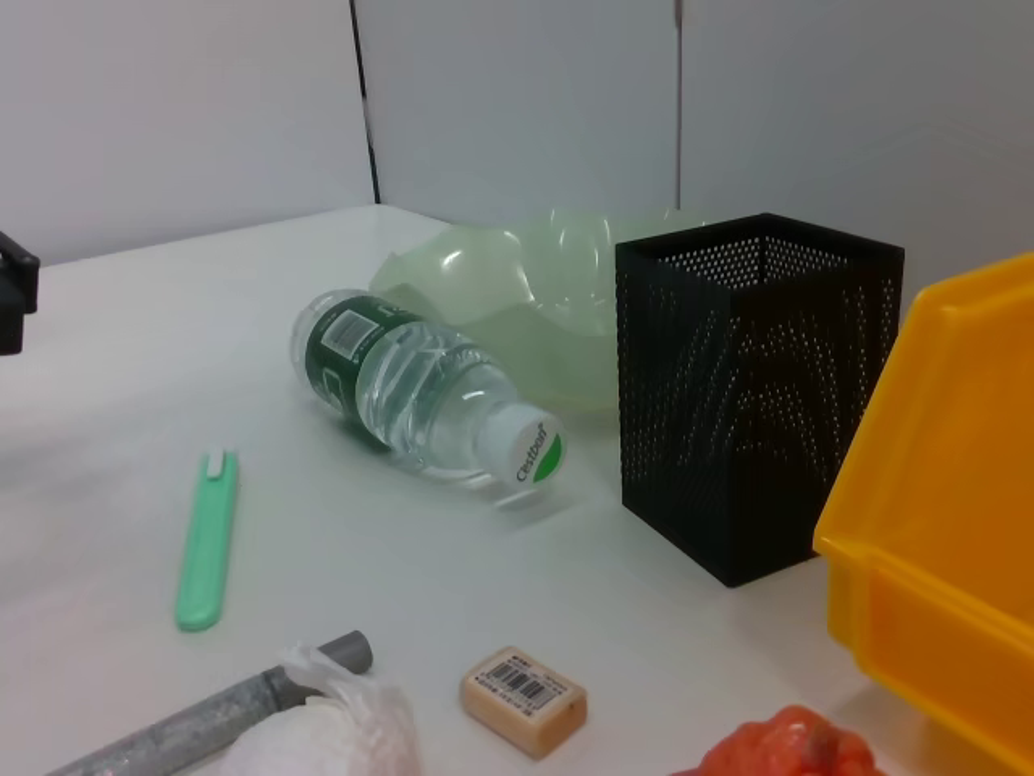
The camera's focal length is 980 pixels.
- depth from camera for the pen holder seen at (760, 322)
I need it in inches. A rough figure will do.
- 12 inches
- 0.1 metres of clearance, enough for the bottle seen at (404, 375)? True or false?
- True
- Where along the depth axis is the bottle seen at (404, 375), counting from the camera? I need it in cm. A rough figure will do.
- 42 centimetres
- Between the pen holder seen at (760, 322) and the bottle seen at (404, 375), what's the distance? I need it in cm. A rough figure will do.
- 17 centimetres
